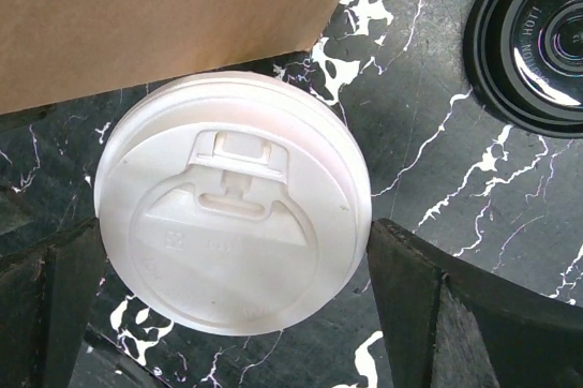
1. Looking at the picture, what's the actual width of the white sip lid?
around 83 millimetres
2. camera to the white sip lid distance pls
around 137 millimetres
